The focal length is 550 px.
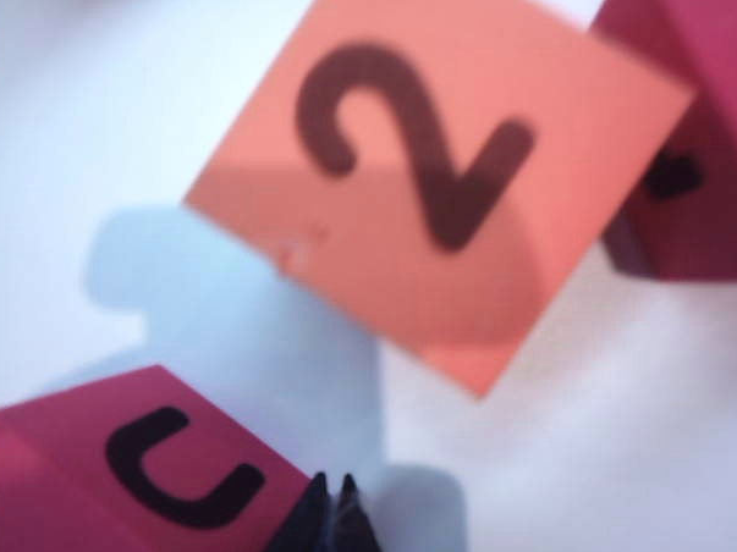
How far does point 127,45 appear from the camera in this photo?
0.136 metres

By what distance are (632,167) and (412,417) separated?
0.075 meters

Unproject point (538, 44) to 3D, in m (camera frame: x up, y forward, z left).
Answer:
(0.031, 0.074, -0.023)

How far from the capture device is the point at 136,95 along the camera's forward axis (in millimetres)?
136

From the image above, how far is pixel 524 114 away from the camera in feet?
0.243

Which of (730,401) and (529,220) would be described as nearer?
(529,220)

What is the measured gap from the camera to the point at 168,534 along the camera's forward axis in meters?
0.080

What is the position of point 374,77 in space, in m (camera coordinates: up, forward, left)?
(0.028, 0.077, -0.001)

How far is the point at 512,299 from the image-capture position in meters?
0.074

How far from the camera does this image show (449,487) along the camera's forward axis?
124 mm

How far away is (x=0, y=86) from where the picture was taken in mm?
141

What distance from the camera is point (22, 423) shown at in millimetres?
84

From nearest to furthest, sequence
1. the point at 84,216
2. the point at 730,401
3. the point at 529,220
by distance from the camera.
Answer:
the point at 529,220 < the point at 730,401 < the point at 84,216

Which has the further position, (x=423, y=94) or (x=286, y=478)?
(x=286, y=478)

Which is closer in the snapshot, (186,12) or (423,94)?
(423,94)

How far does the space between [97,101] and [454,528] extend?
0.130m

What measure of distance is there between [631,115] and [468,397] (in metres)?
0.072

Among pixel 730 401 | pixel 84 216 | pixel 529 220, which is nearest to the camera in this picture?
pixel 529 220

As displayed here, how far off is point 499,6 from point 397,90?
18 millimetres

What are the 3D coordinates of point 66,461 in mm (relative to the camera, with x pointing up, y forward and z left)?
(-27, 82, 43)

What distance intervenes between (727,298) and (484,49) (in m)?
0.081

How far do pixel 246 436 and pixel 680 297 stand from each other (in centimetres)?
9.9

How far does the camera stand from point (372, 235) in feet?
0.250
